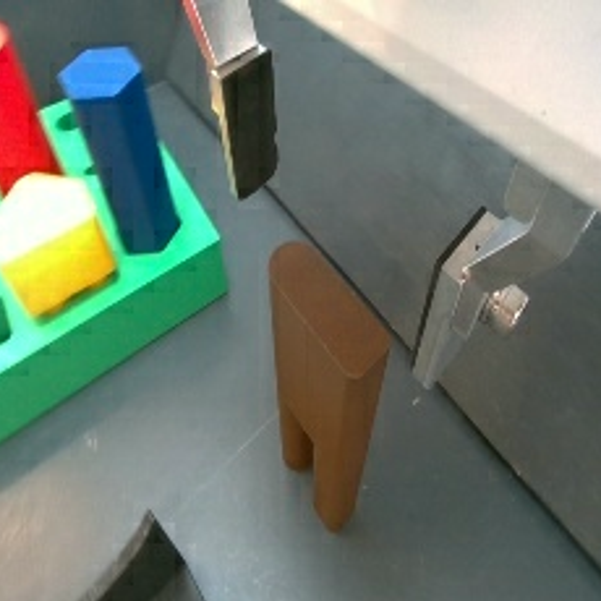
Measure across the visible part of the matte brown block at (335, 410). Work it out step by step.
Actual span ~ 14.6 cm
Edges: (325, 262), (344, 523)
Span in the image = sqrt((344 - 325)**2 + (523 - 262)**2) = 262 px
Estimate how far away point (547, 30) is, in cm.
6.1
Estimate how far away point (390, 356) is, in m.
0.344
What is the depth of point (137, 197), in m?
0.290
